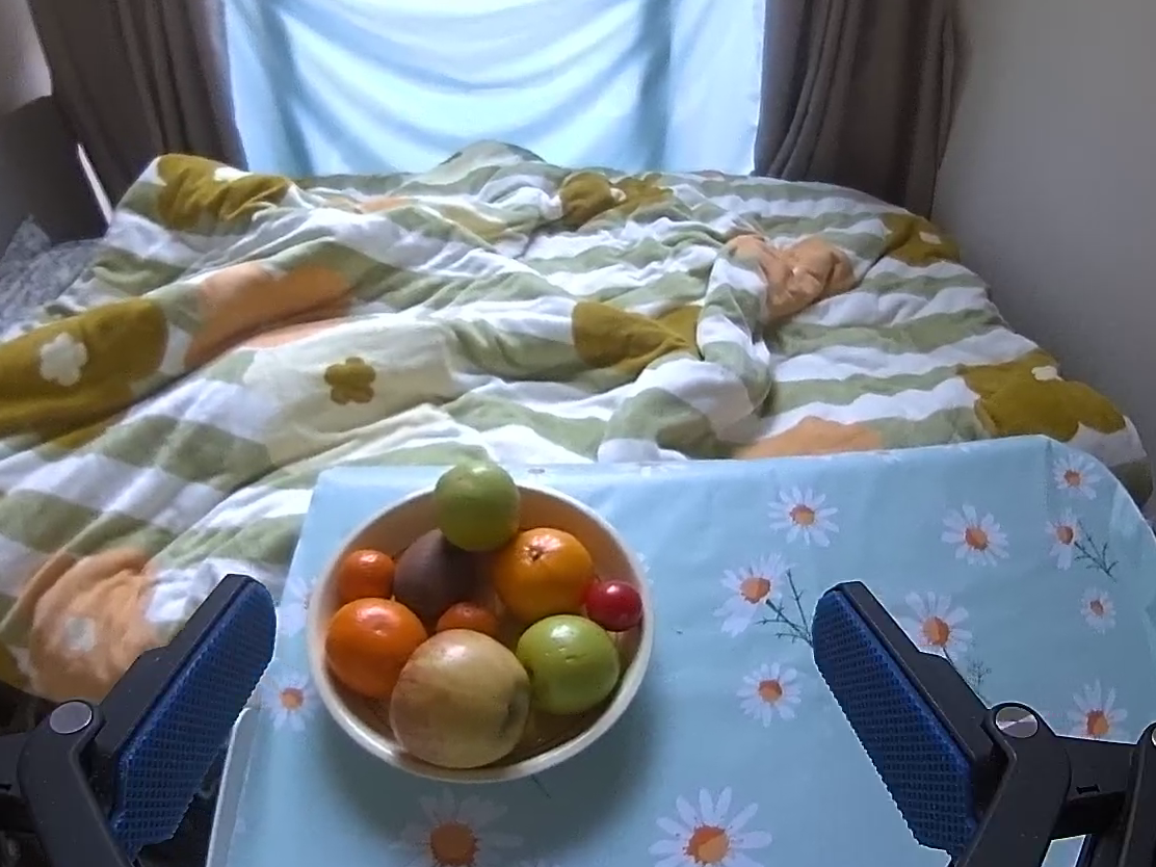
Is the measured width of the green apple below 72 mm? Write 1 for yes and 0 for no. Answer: 1
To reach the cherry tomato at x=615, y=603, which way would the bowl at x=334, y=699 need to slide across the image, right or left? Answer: right
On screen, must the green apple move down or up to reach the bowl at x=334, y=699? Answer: down
